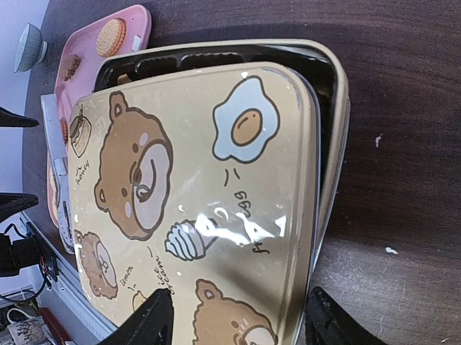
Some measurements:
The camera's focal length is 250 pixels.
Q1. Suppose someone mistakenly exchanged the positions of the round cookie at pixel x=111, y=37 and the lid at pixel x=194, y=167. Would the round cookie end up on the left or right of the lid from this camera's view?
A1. Right.

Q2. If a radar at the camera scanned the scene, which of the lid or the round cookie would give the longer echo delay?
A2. The round cookie.

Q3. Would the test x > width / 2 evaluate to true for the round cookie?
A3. No.

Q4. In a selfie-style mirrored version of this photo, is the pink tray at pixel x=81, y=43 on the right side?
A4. Yes.

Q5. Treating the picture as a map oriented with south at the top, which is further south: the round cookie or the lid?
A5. The round cookie.

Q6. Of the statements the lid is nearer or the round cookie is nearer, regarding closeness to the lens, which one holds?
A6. The lid is nearer.

